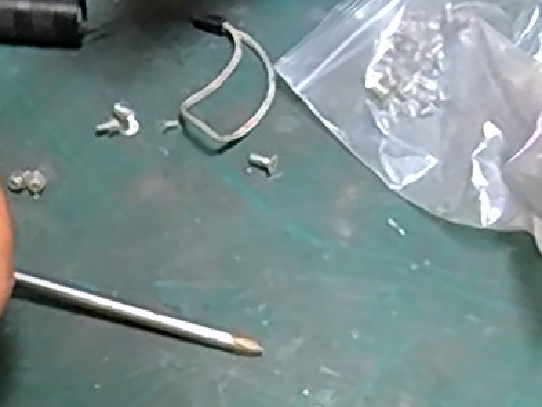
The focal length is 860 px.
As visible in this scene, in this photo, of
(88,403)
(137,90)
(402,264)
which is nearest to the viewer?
(88,403)

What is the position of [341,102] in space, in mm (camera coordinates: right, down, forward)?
(27, -39, 331)

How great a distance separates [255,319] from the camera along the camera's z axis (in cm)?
29.2

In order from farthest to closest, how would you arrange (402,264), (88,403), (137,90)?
(137,90) > (402,264) > (88,403)

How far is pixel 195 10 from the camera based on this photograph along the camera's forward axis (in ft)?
1.176

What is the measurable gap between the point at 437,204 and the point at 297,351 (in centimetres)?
7.5

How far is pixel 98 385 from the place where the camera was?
277 mm

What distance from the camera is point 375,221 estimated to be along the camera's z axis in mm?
314

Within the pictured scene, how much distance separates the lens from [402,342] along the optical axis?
290mm

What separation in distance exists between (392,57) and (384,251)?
8.4 cm

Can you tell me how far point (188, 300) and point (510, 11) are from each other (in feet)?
0.590

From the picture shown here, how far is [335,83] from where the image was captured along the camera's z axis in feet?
1.090

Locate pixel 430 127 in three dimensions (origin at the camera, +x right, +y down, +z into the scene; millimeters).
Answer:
(62, -29, 332)

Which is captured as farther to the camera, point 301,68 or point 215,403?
point 301,68

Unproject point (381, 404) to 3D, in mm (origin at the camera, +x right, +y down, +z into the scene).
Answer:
(36, 65, 279)

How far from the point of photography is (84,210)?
0.307 m

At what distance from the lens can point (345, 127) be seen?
32.9cm

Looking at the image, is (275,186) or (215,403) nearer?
(215,403)

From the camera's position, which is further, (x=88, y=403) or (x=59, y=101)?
(x=59, y=101)

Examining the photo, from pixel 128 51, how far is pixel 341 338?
147mm

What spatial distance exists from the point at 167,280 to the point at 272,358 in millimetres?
45

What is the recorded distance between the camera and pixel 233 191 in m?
0.319

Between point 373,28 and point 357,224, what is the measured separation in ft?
0.258
